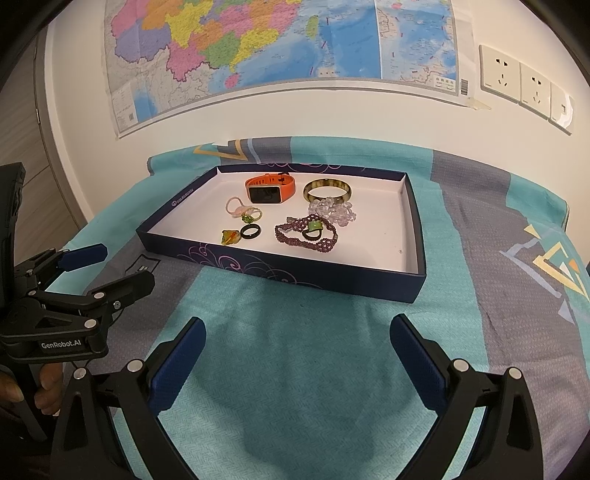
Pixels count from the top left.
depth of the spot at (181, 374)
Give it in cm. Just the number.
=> 7.6
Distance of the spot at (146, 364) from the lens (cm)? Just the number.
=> 6.4
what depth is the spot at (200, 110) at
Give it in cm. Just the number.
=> 39.7
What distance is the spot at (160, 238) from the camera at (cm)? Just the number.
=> 20.7
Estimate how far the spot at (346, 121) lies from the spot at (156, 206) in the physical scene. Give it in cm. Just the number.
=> 36.1
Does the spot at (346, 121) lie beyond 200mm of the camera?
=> yes
